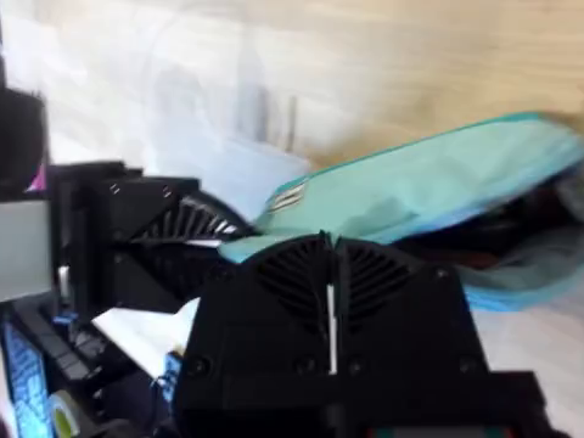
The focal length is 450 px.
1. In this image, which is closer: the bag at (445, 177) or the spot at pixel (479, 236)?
The bag at (445, 177).
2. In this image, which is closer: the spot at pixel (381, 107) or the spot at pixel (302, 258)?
The spot at pixel (302, 258).
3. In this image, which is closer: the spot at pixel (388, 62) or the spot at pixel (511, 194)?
The spot at pixel (511, 194).
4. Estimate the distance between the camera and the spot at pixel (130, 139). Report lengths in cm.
53.4 cm.
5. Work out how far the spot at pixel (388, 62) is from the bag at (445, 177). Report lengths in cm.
12.0 cm.
